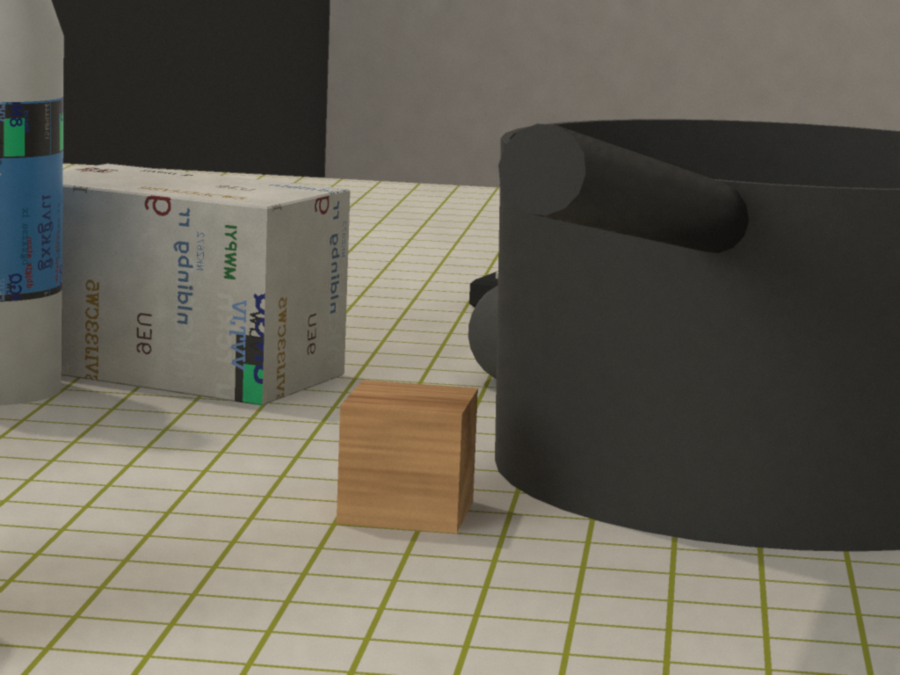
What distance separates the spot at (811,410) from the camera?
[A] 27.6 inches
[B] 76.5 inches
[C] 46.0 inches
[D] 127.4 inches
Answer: [A] 27.6 inches
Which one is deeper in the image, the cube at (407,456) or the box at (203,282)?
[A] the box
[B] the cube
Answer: [A] the box
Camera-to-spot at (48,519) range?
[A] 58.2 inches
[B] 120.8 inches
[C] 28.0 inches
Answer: [C] 28.0 inches
